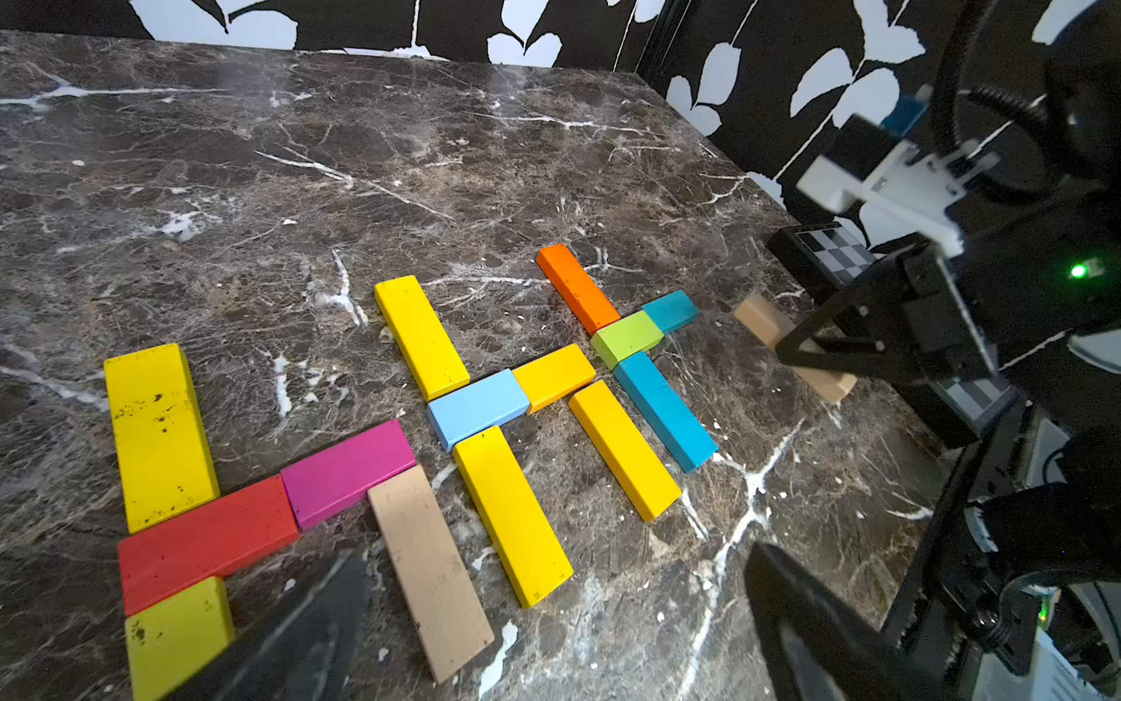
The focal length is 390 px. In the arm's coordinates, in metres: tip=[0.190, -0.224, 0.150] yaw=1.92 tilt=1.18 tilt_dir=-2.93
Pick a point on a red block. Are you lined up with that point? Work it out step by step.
Red block: at (216, 538)
Where the gripper would land if lowered vertically: (469, 622)
Error right in the picture ≈ -0.116 m
Error up in the picture ≈ 0.025 m
Picture right, in the arm's axes = (cos(yaw), sin(yaw)) = (cos(1.92), sin(1.92)) = (-0.342, 0.940)
Picture up, in the arm's axes = (-sin(yaw), cos(yaw)) = (-0.940, -0.342)
Move = error right * picture right + error up * picture up = -0.116 * (-0.342, 0.940) + 0.025 * (-0.940, -0.342) = (0.016, -0.118) m
Goal = tip + move = (0.190, -0.224) + (0.016, -0.118) = (0.206, -0.342) m
Length of the move = sqrt(0.016^2 + (-0.118)^2) = 0.119 m
Lined up (within 0.02 m)? 0.119 >= 0.02, so no
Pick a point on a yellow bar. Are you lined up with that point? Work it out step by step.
Yellow bar: at (169, 483)
Where the gripper would land if lowered vertically: (469, 622)
Error right in the picture ≈ -0.145 m
Error up in the picture ≈ 0.045 m
Picture right, in the arm's axes = (cos(yaw), sin(yaw)) = (cos(1.92), sin(1.92)) = (-0.342, 0.940)
Picture up, in the arm's axes = (-sin(yaw), cos(yaw)) = (-0.940, -0.342)
Move = error right * picture right + error up * picture up = -0.145 * (-0.342, 0.940) + 0.045 * (-0.940, -0.342) = (0.007, -0.152) m
Goal = tip + move = (0.190, -0.224) + (0.007, -0.152) = (0.197, -0.376) m
Length of the move = sqrt(0.007^2 + (-0.152)^2) = 0.152 m
Lined up (within 0.02 m)? 0.152 >= 0.02, so no
